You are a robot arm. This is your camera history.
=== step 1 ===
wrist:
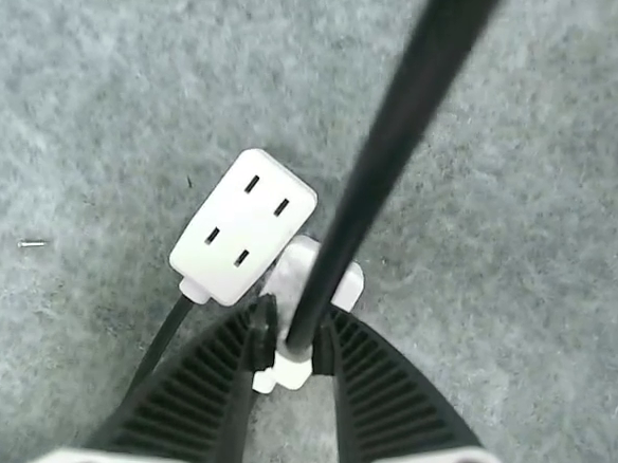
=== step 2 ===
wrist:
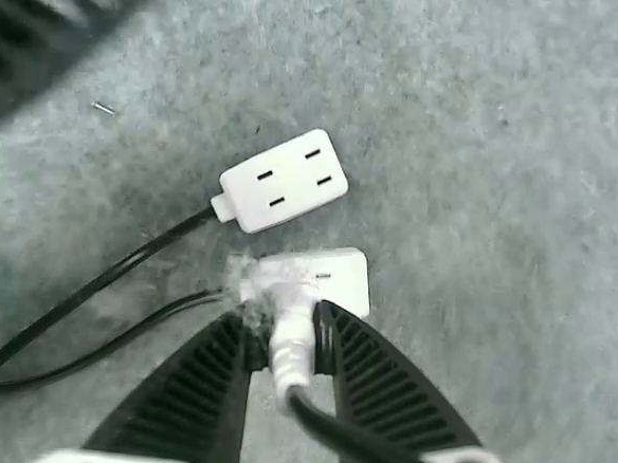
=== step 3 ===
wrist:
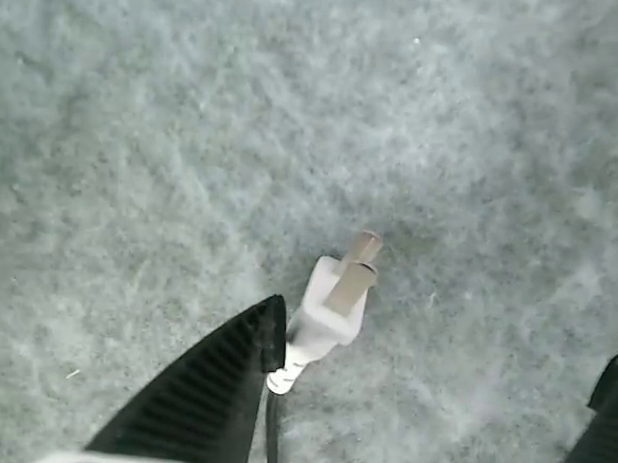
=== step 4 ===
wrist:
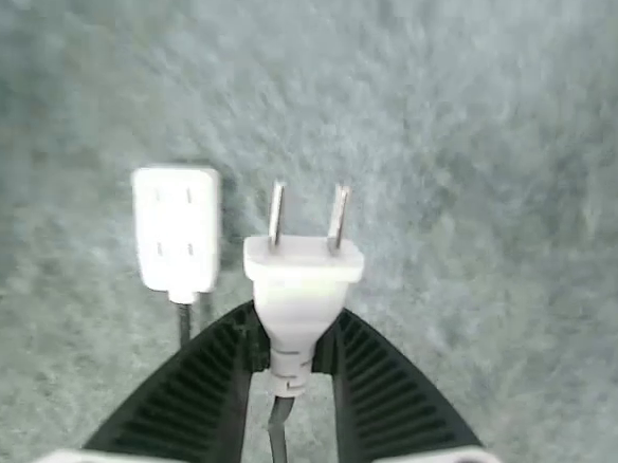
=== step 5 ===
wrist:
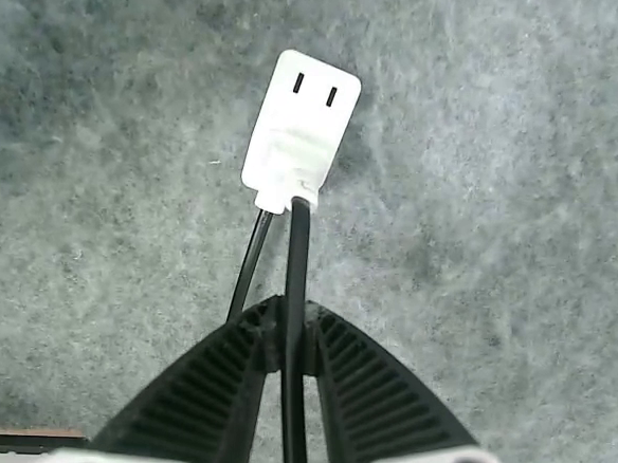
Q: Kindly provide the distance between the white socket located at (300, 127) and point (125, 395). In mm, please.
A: 153
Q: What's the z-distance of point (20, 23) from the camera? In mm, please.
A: 172
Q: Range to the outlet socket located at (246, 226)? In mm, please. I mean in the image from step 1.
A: 158
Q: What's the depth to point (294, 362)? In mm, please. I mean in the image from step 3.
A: 121
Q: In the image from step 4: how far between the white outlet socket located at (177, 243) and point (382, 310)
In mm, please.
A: 99
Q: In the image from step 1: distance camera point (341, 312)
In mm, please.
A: 130
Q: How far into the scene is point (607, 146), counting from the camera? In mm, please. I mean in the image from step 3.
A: 106
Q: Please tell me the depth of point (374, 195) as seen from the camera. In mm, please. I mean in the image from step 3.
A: 115
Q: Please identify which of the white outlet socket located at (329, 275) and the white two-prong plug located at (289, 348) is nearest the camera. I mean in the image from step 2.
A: white two-prong plug
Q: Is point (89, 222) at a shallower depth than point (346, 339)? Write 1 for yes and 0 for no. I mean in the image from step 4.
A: 0
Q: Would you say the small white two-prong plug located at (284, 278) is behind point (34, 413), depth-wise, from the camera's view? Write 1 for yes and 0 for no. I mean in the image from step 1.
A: 0
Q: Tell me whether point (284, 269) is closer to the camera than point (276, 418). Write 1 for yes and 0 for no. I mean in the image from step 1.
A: 1
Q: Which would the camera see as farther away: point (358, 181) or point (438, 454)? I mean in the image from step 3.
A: point (438, 454)
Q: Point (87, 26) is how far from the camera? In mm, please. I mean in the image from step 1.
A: 164
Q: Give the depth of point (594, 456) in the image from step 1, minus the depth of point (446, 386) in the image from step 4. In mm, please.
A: -51
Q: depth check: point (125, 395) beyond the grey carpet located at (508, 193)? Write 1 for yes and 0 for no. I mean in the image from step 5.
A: 1
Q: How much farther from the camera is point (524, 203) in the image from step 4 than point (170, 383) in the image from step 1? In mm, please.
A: 109
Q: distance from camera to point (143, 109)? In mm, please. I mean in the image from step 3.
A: 110
